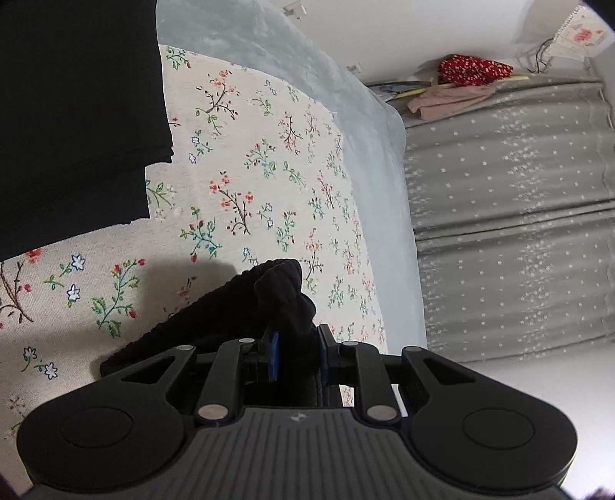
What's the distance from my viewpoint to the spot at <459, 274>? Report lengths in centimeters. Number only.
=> 202.5
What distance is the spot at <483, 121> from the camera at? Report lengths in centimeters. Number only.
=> 166.8
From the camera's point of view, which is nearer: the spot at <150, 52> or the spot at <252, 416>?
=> spot at <252, 416>
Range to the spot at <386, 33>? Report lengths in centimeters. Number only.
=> 120.6
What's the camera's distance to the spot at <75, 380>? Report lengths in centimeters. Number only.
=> 11.0
